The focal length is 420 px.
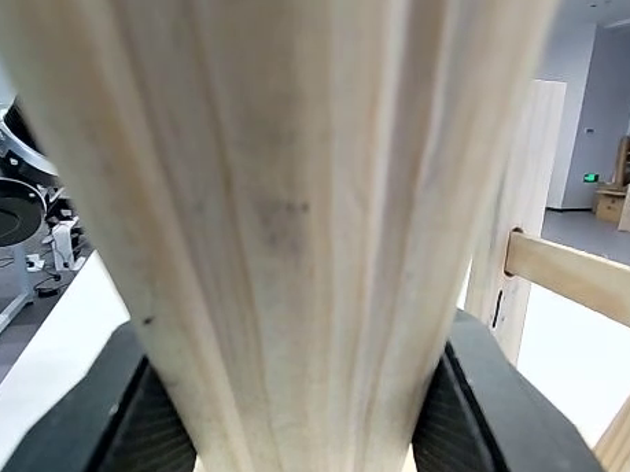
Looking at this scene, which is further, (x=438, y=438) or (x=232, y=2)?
(x=438, y=438)

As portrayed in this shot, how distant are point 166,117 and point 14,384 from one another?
39.4 centimetres

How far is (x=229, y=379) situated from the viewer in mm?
60

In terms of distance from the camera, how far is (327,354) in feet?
0.19

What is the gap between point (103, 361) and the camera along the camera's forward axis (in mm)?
63

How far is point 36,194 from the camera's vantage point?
1.217 feet

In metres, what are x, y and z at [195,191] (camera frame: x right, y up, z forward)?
(-0.014, 0.005, 0.048)

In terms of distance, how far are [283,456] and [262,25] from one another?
0.06 m

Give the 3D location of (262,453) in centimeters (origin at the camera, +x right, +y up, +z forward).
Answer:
(-0.9, -3.7, 6.8)

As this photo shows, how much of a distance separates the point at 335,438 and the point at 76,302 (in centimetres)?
54.3

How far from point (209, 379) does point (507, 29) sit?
56 mm

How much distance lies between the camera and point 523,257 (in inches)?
10.83

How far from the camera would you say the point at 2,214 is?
1.189ft

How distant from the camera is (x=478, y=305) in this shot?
0.30 metres

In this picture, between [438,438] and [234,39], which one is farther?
[438,438]

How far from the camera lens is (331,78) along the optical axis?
0.04 metres

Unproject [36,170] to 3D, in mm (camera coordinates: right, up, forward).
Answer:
(-244, 57, 360)

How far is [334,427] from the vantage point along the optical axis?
0.07 metres

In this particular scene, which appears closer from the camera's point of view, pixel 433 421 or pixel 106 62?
pixel 106 62

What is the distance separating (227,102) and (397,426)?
5.9 cm

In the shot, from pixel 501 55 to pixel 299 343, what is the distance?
0.04 meters
